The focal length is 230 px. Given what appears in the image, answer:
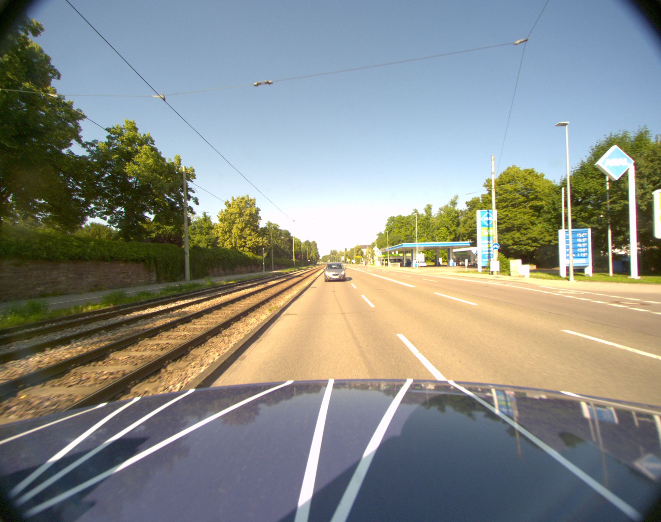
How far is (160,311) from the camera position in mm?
9277

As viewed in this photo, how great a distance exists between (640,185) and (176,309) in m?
26.4

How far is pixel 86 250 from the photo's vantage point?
41.3 feet

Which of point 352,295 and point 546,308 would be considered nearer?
point 546,308

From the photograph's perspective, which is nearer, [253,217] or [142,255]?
[142,255]

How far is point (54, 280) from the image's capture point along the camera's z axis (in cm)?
1147

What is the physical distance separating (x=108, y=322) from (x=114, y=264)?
31.7ft

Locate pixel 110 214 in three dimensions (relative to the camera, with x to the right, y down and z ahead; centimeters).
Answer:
(-2060, -456, 2158)

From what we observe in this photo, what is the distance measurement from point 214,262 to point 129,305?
17774 millimetres

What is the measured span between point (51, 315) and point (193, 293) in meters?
6.33

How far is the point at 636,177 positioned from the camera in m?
14.5

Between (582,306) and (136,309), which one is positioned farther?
(136,309)

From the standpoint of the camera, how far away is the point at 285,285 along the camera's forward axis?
728 inches

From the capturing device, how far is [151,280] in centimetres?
1748

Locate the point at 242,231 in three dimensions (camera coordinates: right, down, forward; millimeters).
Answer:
(-17167, -6204, 44770)

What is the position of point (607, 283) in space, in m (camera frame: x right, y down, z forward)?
(16.21, 1.14, 13.63)

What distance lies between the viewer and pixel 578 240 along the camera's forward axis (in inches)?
645

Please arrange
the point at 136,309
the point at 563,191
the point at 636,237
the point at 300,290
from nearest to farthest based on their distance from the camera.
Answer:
the point at 136,309 < the point at 300,290 < the point at 636,237 < the point at 563,191

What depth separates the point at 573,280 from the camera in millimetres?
14985

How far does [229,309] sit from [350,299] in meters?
5.15

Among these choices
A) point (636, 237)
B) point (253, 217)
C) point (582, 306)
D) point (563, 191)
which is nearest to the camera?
point (582, 306)

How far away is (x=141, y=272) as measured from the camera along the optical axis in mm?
16668

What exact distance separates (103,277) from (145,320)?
33.9ft
